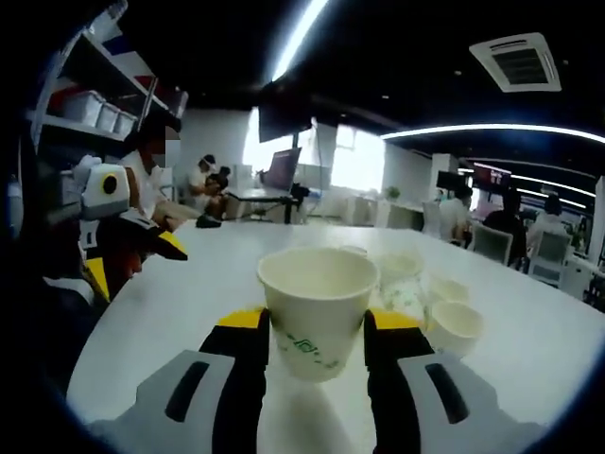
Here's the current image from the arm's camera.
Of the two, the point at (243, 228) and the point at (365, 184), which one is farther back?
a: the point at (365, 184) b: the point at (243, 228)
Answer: a
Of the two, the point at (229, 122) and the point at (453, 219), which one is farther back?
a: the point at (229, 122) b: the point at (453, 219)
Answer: a
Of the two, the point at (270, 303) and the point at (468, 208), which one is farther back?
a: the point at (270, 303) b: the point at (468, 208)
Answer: b
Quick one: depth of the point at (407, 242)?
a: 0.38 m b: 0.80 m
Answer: b
